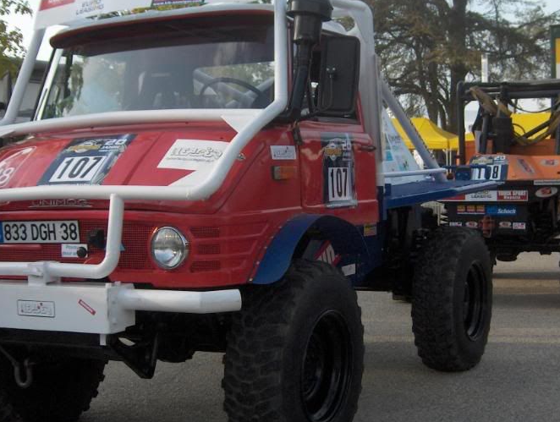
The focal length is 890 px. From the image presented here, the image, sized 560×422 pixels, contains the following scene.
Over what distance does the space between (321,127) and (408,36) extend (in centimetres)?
2705

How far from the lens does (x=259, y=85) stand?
4.73m

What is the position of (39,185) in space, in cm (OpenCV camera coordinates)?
(-116, -12, 435)

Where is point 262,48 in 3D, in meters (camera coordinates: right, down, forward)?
(-0.09, -0.87, 4.82)

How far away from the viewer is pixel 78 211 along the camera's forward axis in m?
4.21

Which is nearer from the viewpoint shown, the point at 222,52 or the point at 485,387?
the point at 222,52

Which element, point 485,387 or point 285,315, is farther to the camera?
point 485,387

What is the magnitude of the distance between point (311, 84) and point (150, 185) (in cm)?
121

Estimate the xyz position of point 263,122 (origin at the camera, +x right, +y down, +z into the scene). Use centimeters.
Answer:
(-8, -42, 426)

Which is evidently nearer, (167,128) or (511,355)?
(167,128)

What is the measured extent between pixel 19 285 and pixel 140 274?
625 mm

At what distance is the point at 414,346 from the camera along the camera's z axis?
7.58m

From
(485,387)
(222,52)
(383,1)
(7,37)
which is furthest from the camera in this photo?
(383,1)

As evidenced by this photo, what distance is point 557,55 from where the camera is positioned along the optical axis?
15.2 metres

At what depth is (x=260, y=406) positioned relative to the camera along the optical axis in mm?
4074

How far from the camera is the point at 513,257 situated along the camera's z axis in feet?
34.8

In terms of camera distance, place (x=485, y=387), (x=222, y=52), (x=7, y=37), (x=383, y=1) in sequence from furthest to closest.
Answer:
(x=383, y=1)
(x=7, y=37)
(x=485, y=387)
(x=222, y=52)

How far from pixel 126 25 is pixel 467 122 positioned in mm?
7784

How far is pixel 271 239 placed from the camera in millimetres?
4301

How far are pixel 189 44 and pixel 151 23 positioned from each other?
0.95ft

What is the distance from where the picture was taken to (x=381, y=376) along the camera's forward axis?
21.2 ft

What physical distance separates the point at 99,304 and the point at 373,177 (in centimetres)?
226

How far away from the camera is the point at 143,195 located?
154 inches
